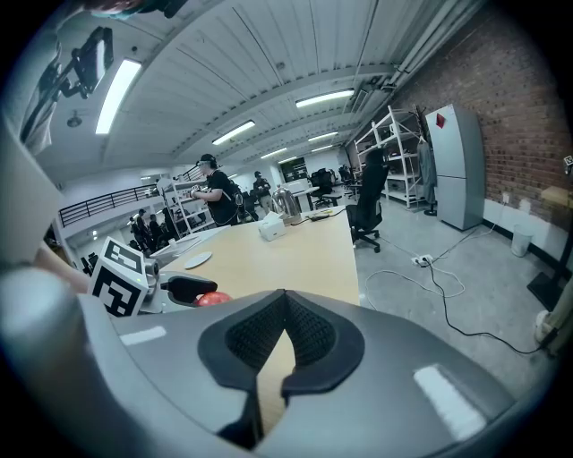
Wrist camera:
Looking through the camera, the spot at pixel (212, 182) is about 1.26m away.
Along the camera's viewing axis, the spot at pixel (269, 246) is 0.54m out.
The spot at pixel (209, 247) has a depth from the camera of 0.77m.
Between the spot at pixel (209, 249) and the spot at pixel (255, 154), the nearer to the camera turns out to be the spot at pixel (209, 249).
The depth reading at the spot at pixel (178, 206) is 2.96m.
